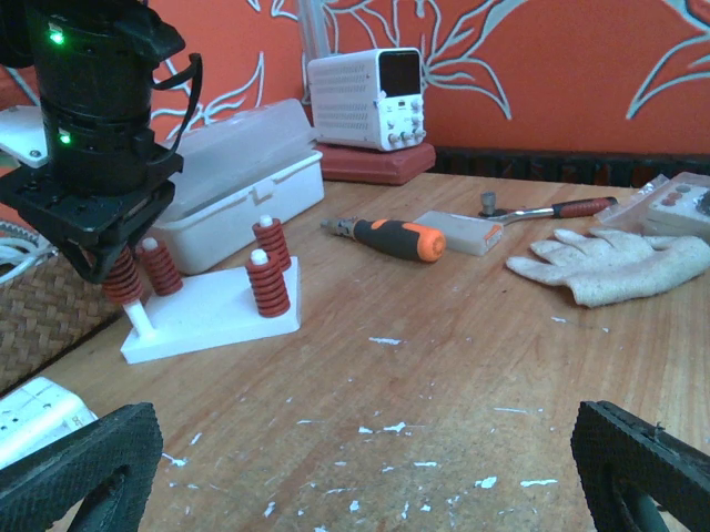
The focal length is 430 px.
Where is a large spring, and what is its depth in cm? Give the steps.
Position in the image: (270, 229)
Opposite edges: (263, 216), (283, 271)
Size in the image = √((283 - 263)² + (271 - 216)²) = 59 px
Actual size ≈ 5.9 cm
Distance = focal length × actual size / size in the image = 430 × 5.9 / 59 = 43.0 cm
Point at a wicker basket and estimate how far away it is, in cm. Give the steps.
Position in the image: (50, 307)
Opposite edges: (11, 280), (60, 352)
Size in the image = √((60 - 11)² + (352 - 280)²) = 87 px
Actual size ≈ 7.6 cm
Distance = focal length × actual size / size in the image = 430 × 7.6 / 87 = 37.6 cm
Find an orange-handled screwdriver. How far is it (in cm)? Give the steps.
Position in the image: (407, 241)
Opposite edges: (380, 250), (386, 220)
Size in the image = √((386 - 380)² + (250 - 220)²) = 31 px
Actual size ≈ 3.4 cm
Distance = focal length × actual size / size in the image = 430 × 3.4 / 31 = 47.2 cm
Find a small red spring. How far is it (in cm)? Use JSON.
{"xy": [122, 285], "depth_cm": 35.0}
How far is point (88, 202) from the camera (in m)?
0.272
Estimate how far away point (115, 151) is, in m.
0.262
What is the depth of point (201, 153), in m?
0.493
